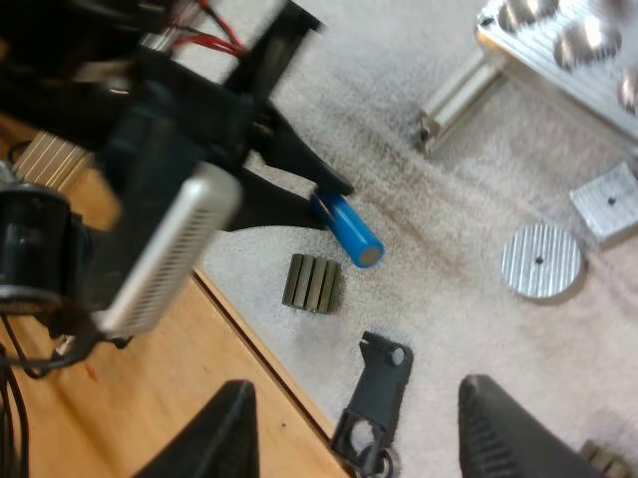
Q1. The black bracket @ (379, 399) is how far from the camera in cm? Use a full sentence.
A1. The distance between the lens and the black bracket @ (379, 399) is 43.3 cm.

Q2. If you measured straight from the black bracket @ (379, 399) to the blue cylinder @ (348, 229) with a ruler, what would you get in cm? Use a full sentence.
A2. The straight-line distance between the black bracket @ (379, 399) and the blue cylinder @ (348, 229) is 16.0 cm.

Q3. How far back from the lens is the blue cylinder @ (348, 229) in cm? Use a full sentence.
A3. As far as I can tell, the blue cylinder @ (348, 229) is 32.9 cm from the camera.

